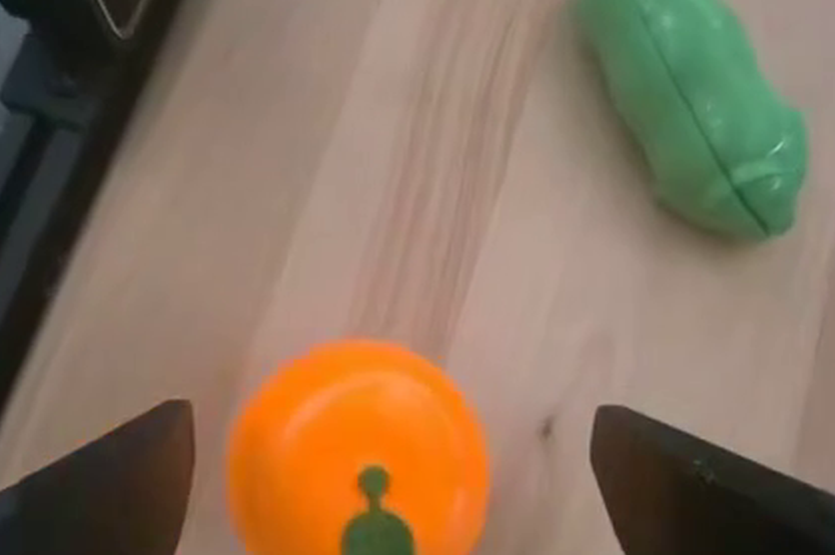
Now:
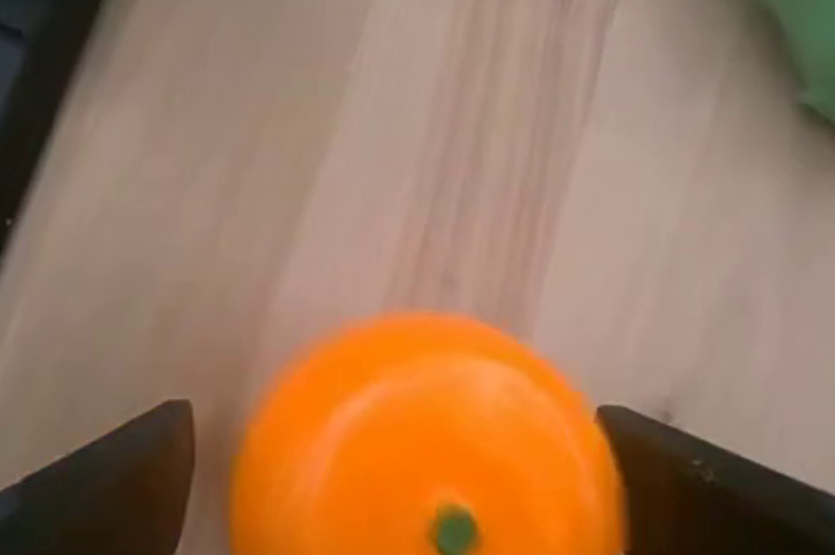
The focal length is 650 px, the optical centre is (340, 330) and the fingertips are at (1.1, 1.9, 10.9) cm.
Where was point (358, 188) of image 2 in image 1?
[325, 247]
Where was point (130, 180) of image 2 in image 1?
[155, 236]
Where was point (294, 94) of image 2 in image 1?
[279, 175]
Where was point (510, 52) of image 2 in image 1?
[442, 148]
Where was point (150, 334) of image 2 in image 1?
[168, 345]
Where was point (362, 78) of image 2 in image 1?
[331, 165]
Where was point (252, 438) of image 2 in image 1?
[241, 424]
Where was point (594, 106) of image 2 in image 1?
[503, 190]
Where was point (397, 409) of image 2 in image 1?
[340, 405]
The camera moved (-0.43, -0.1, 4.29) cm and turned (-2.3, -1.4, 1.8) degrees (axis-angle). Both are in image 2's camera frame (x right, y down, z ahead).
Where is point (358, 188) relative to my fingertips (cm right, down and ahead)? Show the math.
In image 1: (325, 247)
Lens distortion: small
Corrected for the turn = (325, 247) rotated by (2.3, 1.4, -1.8) degrees = (338, 221)
Parallax in y = 221 - 188 = 33 px
Pixels from centre = 221 - 330 = -109 px
Depth = (focal length × move down - pixels from centre × move ahead) / parallax = (650 × (-0.1) - (-109) × 4.29) / 33 = (-65 - (-467.61)) / 33 = 402.61 / 33 = 12.2 cm
Right of the camera = (x - centre x) × depth / focal length = (358 - 340) × 12.2 / 650 = 0.3 cm
Down from the camera = (y - centre y) × depth / focal length = (188 - 330) × 12.2 / 650 = -2.7 cm
Offset = (right, down, depth) - fingertips = (0.3, -2.7, 12.2) - (1.1, 1.9, 10.9) = (-0.8, -4.6, 1.3) cm
Between the fingers? no
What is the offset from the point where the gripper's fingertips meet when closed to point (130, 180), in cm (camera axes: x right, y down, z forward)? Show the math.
In image 1: (155, 236)
Lens distortion: small
Corrected for the turn = (155, 236) rotated by (2.3, 1.4, -1.8) degrees = (168, 216)
Parallax in x = 168 - 130 = 38 px
Pixels from centre = 168 - 340 = -172 px
Depth = (focal length × move right - pixels from centre × move ahead) / parallax = (650 × (-0.43) - (-172) × 4.29) / 38 = (-279.5 - (-737.88)) / 38 = 458.38 / 38 = 12.1 cm
Right of the camera = (x - centre x) × depth / focal length = (130 - 340) × 12.1 / 650 = -3.9 cm
Down from the camera = (y - centre y) × depth / focal length = (180 - 330) × 12.1 / 650 = -2.8 cm
Offset = (right, down, depth) - fingertips = (-3.9, -2.8, 12.1) - (1.1, 1.9, 10.9) = (-5.0, -4.7, 1.2) cm
Between the fingers? no
